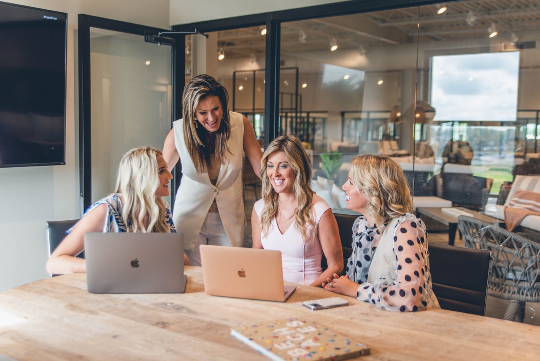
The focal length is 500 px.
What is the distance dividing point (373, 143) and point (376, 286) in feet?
11.7

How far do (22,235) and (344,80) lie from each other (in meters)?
3.35

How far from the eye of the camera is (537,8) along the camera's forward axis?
146 inches

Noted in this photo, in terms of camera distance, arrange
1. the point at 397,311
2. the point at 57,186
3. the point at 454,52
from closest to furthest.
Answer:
the point at 397,311 → the point at 57,186 → the point at 454,52

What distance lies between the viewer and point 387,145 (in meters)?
5.12

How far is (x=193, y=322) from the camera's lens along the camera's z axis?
1670 mm

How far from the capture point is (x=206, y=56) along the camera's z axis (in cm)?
462

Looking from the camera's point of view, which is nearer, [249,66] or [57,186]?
[57,186]

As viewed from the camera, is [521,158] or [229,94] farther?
[229,94]

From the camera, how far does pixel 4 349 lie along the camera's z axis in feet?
4.75

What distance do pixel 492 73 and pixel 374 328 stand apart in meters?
3.35

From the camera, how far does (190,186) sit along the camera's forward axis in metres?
3.06

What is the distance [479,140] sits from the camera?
4.29 metres

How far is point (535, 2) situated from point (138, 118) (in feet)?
10.5

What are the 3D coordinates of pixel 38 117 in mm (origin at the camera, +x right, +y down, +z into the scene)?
(-1579, -430, 3422)

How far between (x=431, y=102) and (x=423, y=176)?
667 mm

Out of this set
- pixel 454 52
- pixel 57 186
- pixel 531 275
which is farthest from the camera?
pixel 454 52

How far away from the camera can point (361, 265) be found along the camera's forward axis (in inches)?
89.4

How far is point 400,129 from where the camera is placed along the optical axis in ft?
16.8

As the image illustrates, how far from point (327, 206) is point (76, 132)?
2.18 m

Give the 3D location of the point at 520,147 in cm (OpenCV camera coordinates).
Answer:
(202, -27, 405)

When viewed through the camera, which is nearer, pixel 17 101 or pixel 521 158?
pixel 17 101

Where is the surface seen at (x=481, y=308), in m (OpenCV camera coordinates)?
(0.88, 0.53, 2.10)
